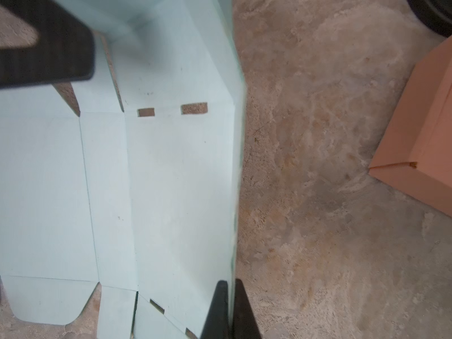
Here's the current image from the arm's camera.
The orange box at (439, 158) lies roughly 17 cm from the fingertips.
